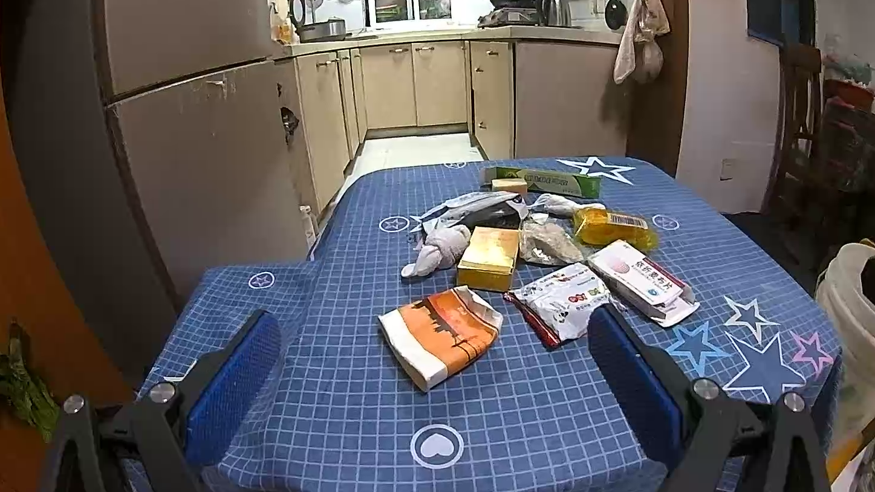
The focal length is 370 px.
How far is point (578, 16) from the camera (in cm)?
177.2
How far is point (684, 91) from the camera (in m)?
1.045
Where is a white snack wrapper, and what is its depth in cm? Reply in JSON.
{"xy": [562, 303], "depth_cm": 30.2}
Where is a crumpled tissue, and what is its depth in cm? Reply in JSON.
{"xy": [438, 252], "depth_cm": 37.8}
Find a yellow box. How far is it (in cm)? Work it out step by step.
Position in the image: (489, 258)
Edges: (462, 254), (515, 262)
Span in pixels = sqrt((515 - 462)^2 + (262 - 254)^2) = 54 px
True span: about 5.5 cm
Distance from the camera = focal length * true span / span in pixels = 370 * 5.5 / 54 = 37.7 cm
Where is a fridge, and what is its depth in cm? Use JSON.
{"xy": [190, 83], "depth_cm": 53.0}
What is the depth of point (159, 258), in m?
0.477
